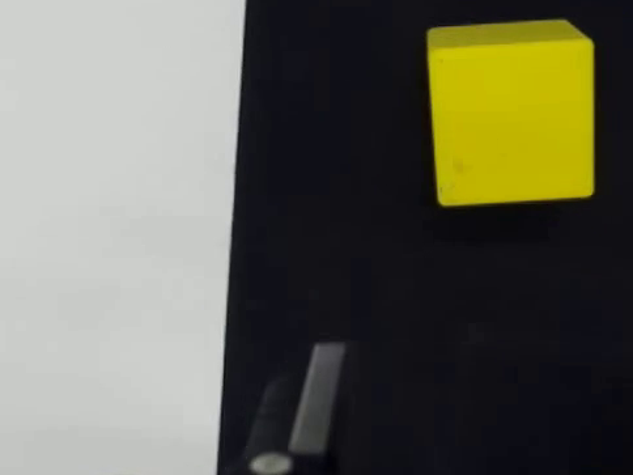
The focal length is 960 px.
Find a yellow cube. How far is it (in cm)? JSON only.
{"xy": [513, 100], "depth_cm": 28.9}
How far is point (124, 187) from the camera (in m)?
0.354
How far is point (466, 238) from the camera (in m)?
0.360
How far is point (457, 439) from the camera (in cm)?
39.1
